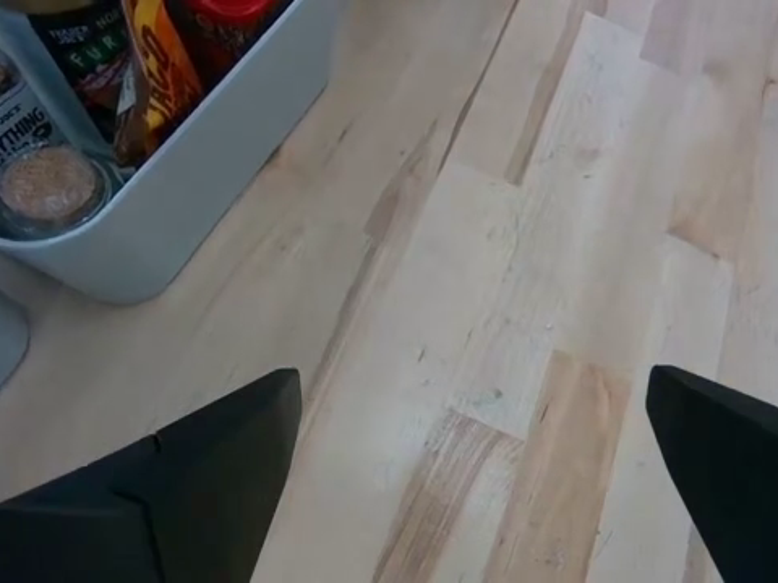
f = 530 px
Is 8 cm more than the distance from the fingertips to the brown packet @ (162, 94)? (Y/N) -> N.
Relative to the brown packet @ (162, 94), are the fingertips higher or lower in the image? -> Lower.
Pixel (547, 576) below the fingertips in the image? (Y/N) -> Y.
